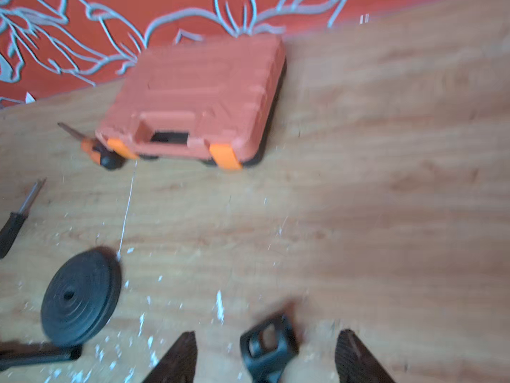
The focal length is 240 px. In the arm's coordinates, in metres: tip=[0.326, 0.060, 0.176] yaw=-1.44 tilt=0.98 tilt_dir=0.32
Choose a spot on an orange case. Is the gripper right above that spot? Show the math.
Orange case: pixel (193, 104)
Going straight down, the gripper lands at: (312, 345)
Offset right in the picture ≈ -0.133 m
Offset up in the picture ≈ 0.270 m
Picture right, in the arm's axes = (cos(yaw), sin(yaw)) = (cos(-1.44), sin(-1.44)) = (0.130, -0.991)
Picture up, in the arm's axes = (-sin(yaw), cos(yaw)) = (0.991, 0.130)
Move = offset right · picture right + offset up · picture up = -0.133 · (0.130, -0.991) + 0.270 · (0.991, 0.130) = (0.250, 0.167) m
Target = tip + move = (0.326, 0.060) + (0.250, 0.167) = (0.576, 0.227) m
Distance to move = √(0.250² + 0.167²) = 0.301 m
Lined up (within 0.02 m)? 0.301 ≥ 0.02, so no
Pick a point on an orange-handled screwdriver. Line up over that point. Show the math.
Orange-handled screwdriver: pixel (103, 157)
Going straight down, the gripper lands at: (312, 345)
Offset right in the picture ≈ -0.306 m
Offset up in the picture ≈ 0.242 m
Picture right, in the arm's axes = (cos(yaw), sin(yaw)) = (cos(-1.44), sin(-1.44)) = (0.130, -0.991)
Picture up, in the arm's axes = (-sin(yaw), cos(yaw)) = (0.991, 0.130)
Move = offset right · picture right + offset up · picture up = -0.306 · (0.130, -0.991) + 0.242 · (0.991, 0.130) = (0.200, 0.335) m
Target = tip + move = (0.326, 0.060) + (0.200, 0.335) = (0.526, 0.395) m
Distance to move = √(0.200² + 0.335²) = 0.390 m
Lined up to begin with (within 0.02 m)? 0.390 ≥ 0.02, so no
